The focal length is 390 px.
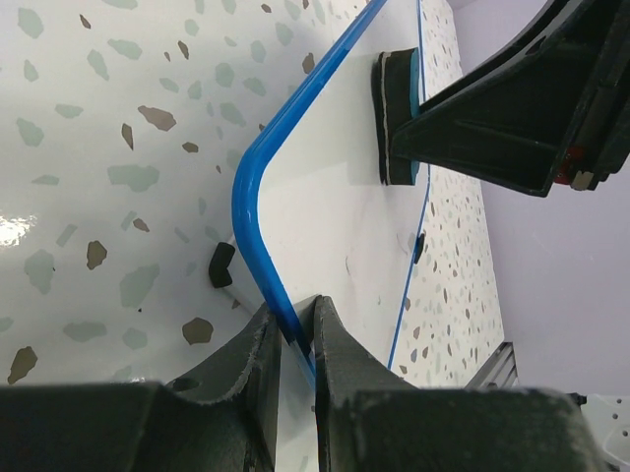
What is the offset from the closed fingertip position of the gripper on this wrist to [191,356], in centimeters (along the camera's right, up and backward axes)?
(-5.8, -3.6, -4.7)

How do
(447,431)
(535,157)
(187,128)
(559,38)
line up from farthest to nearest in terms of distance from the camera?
(187,128)
(535,157)
(559,38)
(447,431)

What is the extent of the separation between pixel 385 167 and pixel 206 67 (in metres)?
0.125

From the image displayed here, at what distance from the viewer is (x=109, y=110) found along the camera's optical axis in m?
0.179

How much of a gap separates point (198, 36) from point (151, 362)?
0.188 metres

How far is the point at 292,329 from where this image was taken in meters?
0.124

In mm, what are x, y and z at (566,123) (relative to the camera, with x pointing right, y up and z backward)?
(107, 51, -166)

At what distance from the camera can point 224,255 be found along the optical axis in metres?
0.219

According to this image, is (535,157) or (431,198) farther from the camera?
(431,198)

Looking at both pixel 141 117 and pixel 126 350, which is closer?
pixel 126 350

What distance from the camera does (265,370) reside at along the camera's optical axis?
0.083 meters

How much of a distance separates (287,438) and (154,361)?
110 millimetres

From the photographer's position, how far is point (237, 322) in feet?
0.731

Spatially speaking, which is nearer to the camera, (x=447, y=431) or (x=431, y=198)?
(x=447, y=431)

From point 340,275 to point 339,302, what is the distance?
0.038ft

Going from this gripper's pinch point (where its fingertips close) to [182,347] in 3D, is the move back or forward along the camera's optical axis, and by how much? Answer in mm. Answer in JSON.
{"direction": "forward", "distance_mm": 44}

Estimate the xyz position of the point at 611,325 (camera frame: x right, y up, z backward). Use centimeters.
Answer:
(53.1, -15.9, -69.3)

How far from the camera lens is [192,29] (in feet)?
0.746

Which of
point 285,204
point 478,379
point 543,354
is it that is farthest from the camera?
point 543,354

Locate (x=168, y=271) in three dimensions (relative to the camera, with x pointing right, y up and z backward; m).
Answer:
(-0.077, -0.017, -0.192)

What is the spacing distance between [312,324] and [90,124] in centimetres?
13.4

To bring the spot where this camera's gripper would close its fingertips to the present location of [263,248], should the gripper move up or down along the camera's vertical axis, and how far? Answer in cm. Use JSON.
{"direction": "up", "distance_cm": 2.2}

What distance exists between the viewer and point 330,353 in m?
0.091

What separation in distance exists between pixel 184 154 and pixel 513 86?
0.167m

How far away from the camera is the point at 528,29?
0.631ft

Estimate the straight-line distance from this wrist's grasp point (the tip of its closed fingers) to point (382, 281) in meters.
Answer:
0.097

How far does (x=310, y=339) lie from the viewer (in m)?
0.135
